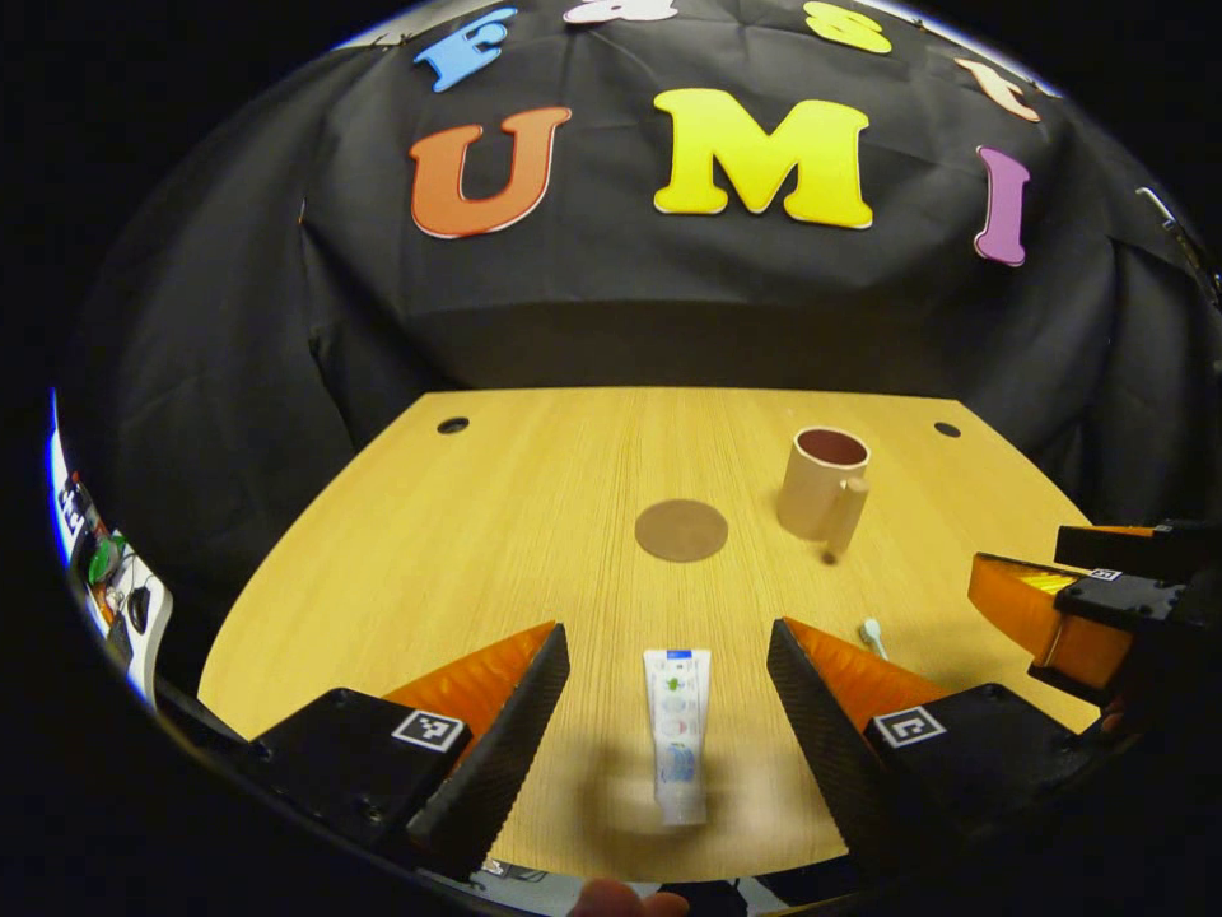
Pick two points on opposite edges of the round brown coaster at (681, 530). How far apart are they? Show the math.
Real size ~ 8.9 cm
Opposite edges: (634, 530), (727, 530)
Apparent size = 727 - 634 = 93 px
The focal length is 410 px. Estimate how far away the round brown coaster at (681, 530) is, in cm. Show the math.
Distance from the camera = focal length * real size / apparent size = 410 * 8.9 / 93 = 39.2 cm
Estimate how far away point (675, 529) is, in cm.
38.5
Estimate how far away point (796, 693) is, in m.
0.109
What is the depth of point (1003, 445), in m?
0.556
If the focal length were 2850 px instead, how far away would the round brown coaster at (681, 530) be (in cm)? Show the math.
Distance from the camera = focal length * real size / apparent size = 2850 * 8.9 / 93 = 272.7 cm
